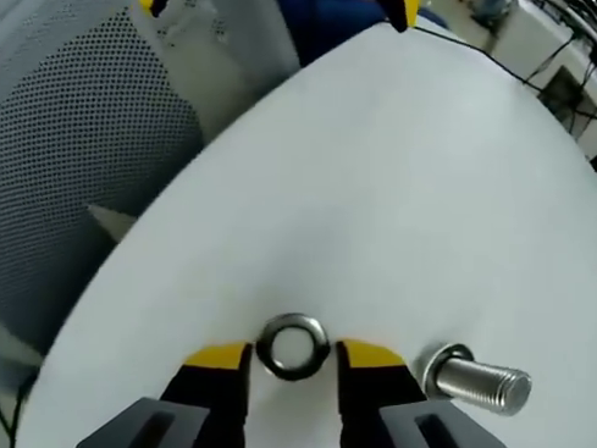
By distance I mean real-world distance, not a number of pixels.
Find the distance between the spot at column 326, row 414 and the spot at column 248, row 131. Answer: Just about 18.0 cm.
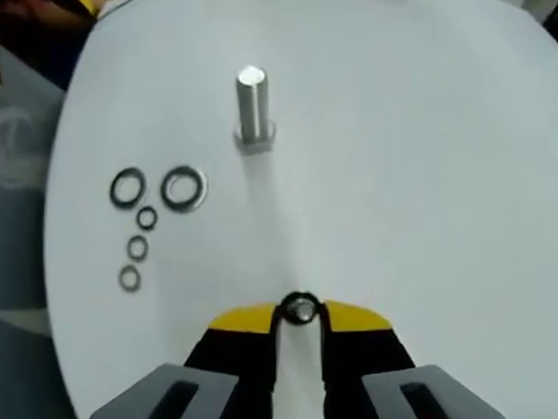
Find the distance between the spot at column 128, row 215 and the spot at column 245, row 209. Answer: Just about 9.0 cm.
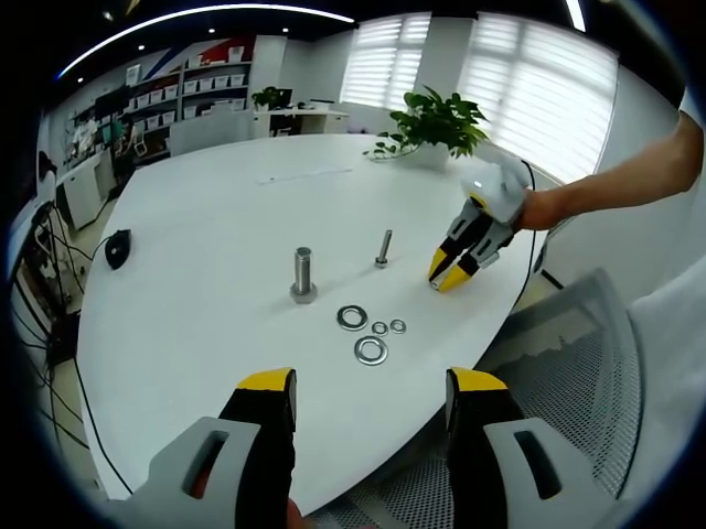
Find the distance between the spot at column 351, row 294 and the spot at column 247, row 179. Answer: Just about 46.5 cm.
